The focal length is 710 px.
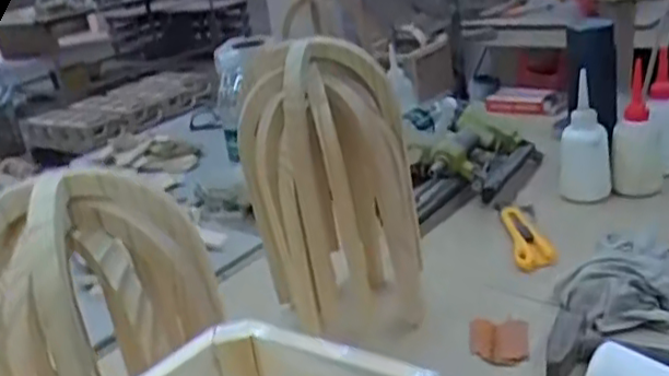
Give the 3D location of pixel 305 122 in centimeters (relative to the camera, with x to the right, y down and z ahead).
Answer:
(-2.6, -5.7, 63.0)

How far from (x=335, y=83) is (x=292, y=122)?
5.8 centimetres

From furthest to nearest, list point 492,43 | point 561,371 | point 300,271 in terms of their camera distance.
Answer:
point 492,43 → point 300,271 → point 561,371

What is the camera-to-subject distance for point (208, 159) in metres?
1.314

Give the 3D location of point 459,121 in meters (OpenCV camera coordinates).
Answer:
(0.193, -0.102, 1.101)

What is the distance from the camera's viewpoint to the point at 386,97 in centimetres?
68.3

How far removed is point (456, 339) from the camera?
688mm

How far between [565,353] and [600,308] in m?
0.080

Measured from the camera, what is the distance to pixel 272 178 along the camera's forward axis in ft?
2.162

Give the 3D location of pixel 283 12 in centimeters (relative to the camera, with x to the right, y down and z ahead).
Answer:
(-10.1, -34.9, 142.1)

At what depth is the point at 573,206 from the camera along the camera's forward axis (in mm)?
900

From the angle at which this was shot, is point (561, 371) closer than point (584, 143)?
Yes

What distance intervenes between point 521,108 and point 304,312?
683 millimetres

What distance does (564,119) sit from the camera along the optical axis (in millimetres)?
1094

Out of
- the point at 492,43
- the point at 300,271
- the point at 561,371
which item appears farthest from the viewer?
the point at 492,43

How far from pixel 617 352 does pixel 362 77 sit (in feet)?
1.055

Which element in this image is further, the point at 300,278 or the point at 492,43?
the point at 492,43

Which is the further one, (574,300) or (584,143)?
(584,143)

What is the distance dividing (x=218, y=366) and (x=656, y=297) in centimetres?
49.7

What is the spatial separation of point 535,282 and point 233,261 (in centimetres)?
37.1

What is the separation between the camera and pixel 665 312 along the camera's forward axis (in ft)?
2.164

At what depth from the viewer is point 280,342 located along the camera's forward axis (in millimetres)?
301

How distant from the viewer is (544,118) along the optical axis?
115.9cm
